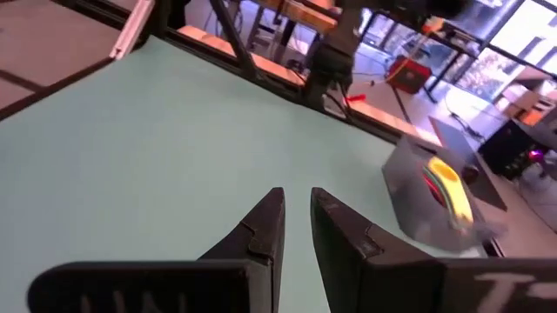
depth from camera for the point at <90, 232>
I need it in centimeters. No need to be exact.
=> ~27cm.
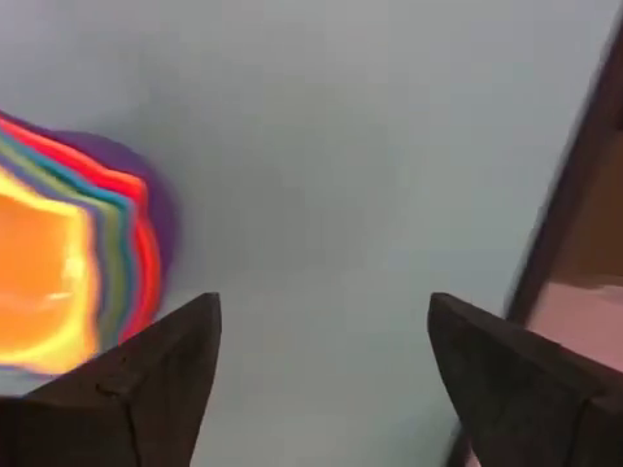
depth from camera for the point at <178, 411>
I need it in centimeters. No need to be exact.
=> ~8cm.
